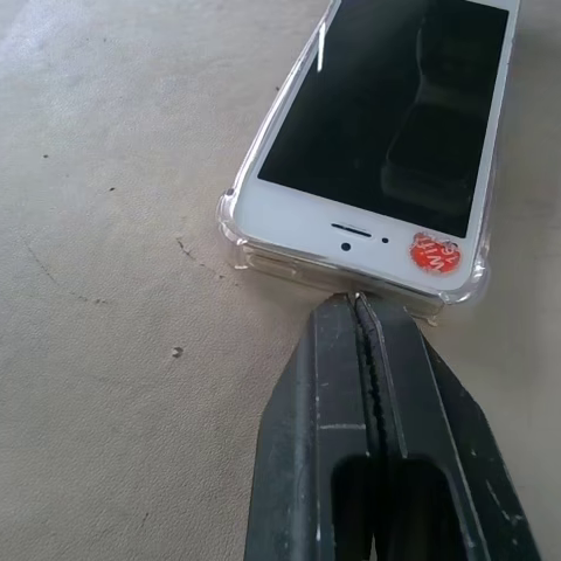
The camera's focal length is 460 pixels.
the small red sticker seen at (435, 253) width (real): 11 mm.
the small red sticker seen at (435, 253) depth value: 102 mm.
